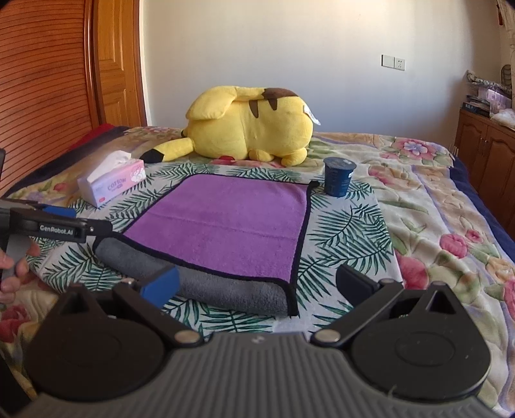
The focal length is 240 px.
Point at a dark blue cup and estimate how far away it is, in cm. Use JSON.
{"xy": [338, 168], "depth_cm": 43.7}
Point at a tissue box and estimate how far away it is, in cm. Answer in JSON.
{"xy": [97, 192], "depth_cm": 42.0}
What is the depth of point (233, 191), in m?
0.481
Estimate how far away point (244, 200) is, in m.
0.450
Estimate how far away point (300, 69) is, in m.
1.396
